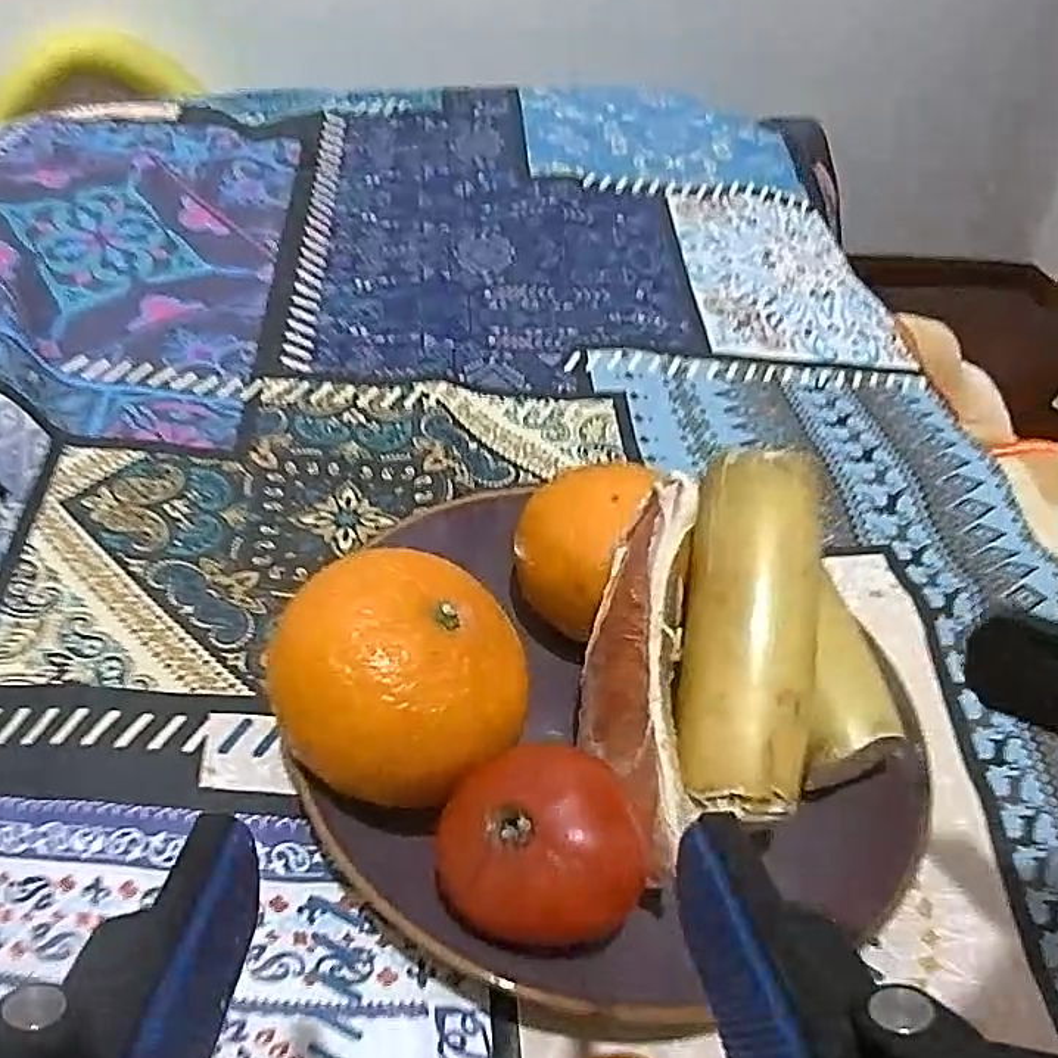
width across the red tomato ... 49mm.
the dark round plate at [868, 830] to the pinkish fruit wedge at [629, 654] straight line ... 94mm.
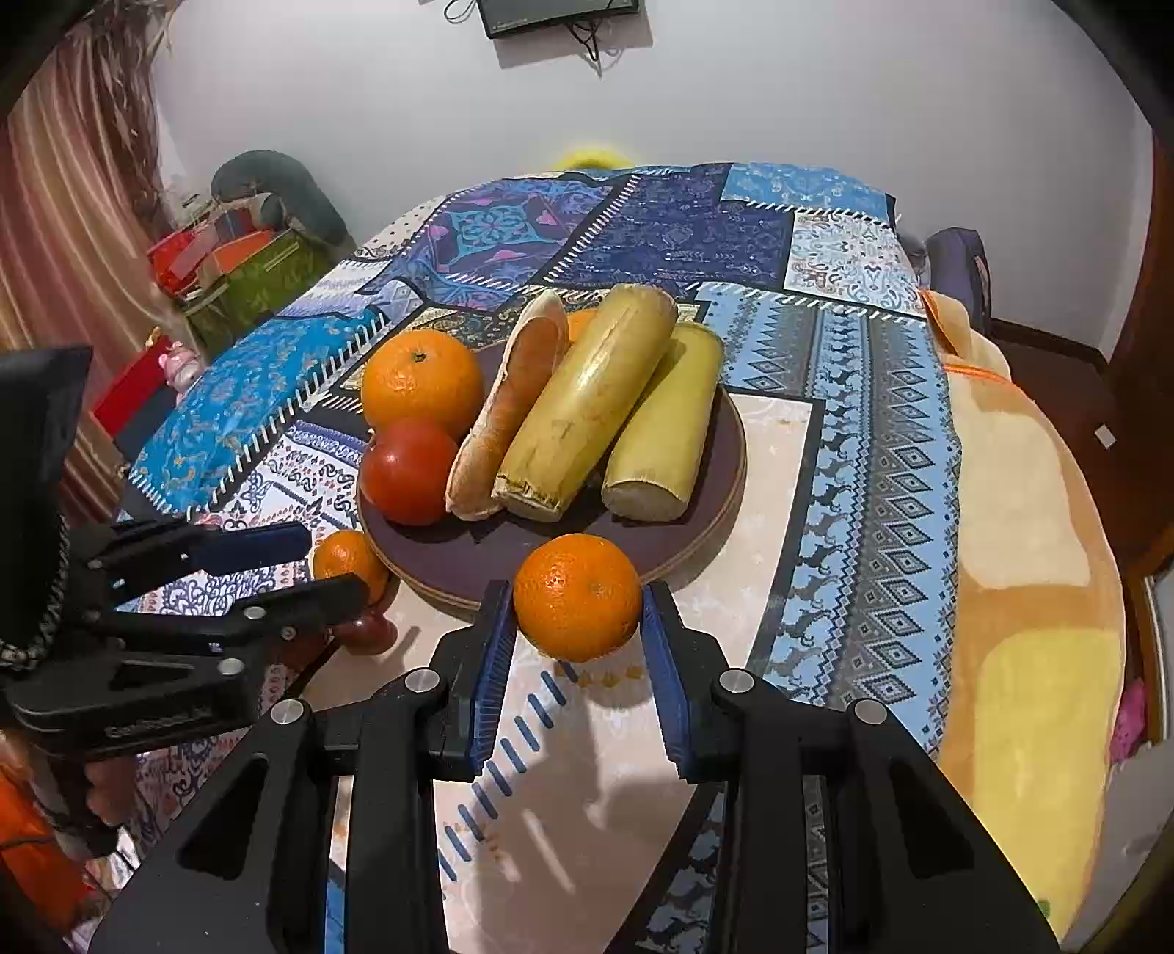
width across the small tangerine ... 33mm.
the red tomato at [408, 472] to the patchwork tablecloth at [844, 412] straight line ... 219mm.
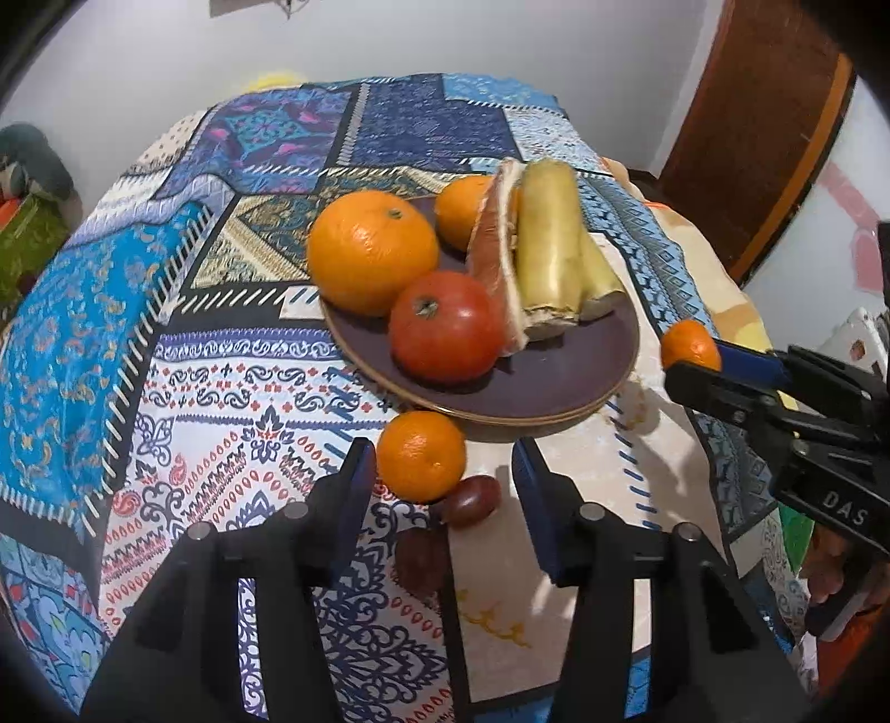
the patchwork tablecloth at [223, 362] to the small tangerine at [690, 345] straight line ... 227mm.
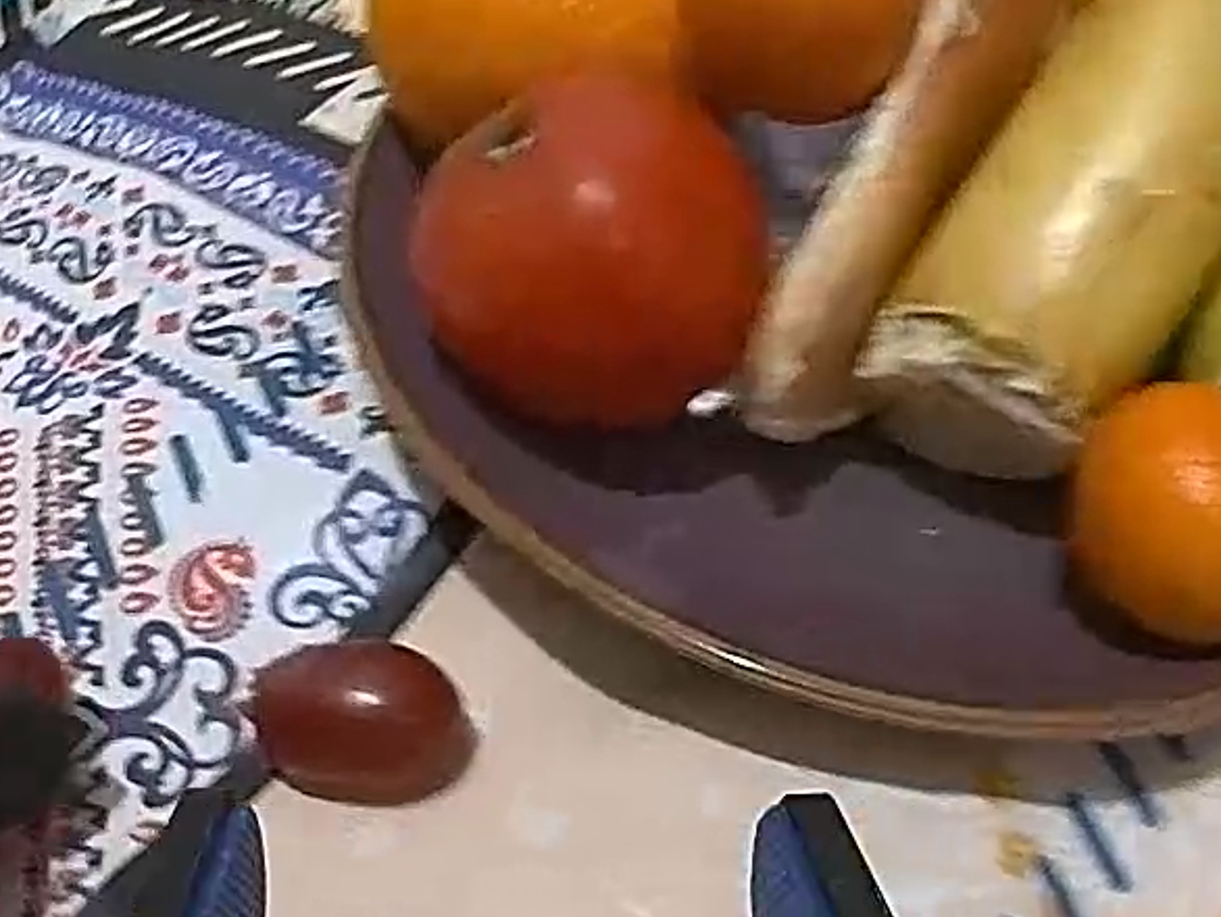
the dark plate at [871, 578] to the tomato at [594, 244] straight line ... 58mm.
